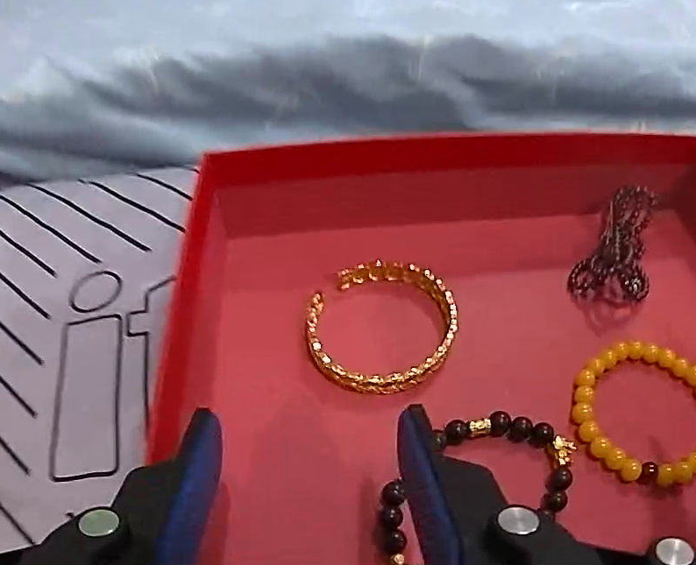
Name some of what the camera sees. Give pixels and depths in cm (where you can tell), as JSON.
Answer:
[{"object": "red tray", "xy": [184, 324], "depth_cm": 16.7}, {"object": "gold bangle", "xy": [381, 326]}, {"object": "dark beaded strand", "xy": [614, 256]}, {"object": "light blue quilt", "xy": [394, 0], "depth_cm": 34.8}, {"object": "black bead bracelet", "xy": [517, 438]}, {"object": "yellow bead bracelet", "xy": [649, 412]}]

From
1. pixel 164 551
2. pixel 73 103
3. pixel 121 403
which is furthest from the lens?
pixel 73 103

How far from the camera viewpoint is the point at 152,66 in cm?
30.5

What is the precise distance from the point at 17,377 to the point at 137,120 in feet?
0.627

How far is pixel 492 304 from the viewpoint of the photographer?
0.706 feet

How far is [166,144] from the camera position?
0.330 metres

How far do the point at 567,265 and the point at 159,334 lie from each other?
180 millimetres

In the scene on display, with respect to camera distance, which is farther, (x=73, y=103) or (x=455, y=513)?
(x=73, y=103)

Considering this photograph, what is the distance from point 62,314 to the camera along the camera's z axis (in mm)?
222

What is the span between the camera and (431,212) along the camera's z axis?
9.42 inches

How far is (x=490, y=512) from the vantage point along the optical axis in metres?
0.083

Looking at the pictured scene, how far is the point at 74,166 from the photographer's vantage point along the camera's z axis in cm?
33.0

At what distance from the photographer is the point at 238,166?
21.5 centimetres

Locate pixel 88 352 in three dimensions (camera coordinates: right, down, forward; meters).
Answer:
(-0.109, 0.030, 0.208)

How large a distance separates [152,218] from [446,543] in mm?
227

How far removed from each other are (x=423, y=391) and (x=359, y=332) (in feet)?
0.115

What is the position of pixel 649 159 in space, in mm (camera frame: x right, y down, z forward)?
(143, -57, 223)

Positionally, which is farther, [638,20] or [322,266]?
[638,20]
